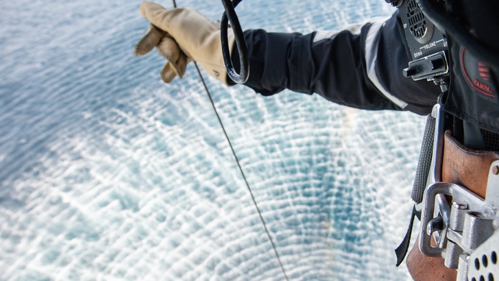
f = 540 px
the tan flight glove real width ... 13.1 centimeters
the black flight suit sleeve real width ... 11.6 centimeters
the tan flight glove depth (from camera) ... 92.4 centimeters
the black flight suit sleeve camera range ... 83.1 centimeters
